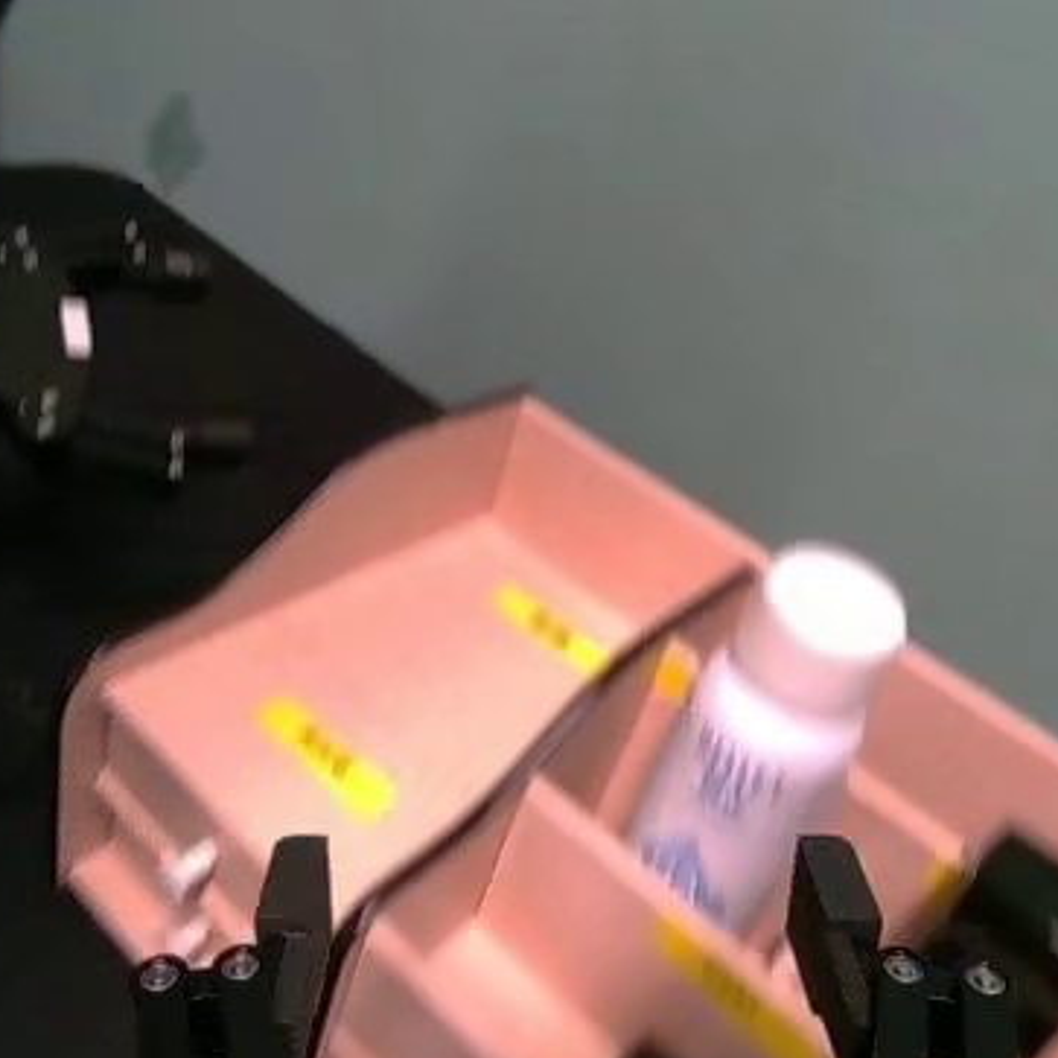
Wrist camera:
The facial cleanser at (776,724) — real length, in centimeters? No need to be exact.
10 centimeters
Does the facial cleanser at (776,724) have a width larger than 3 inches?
No
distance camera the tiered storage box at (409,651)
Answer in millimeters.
376 millimeters
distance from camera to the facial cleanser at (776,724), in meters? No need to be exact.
0.27 meters
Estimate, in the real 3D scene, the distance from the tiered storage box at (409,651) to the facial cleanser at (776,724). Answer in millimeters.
144 millimeters
